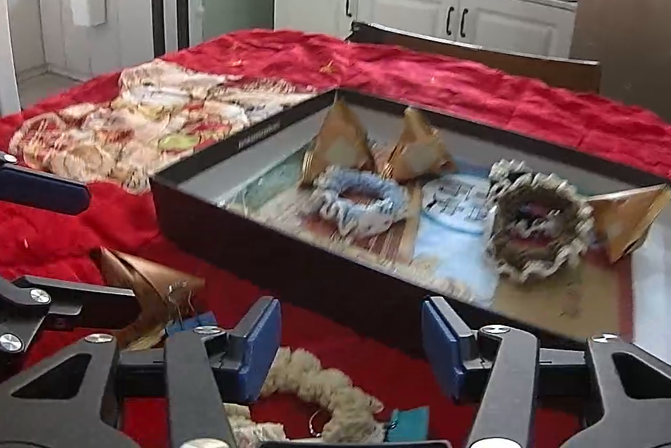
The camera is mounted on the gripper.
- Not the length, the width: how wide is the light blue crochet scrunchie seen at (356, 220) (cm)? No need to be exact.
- 6 cm
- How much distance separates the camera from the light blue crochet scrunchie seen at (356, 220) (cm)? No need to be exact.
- 30 cm
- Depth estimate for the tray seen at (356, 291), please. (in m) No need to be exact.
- 0.23 m
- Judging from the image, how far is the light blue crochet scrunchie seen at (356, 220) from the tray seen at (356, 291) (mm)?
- 75 mm
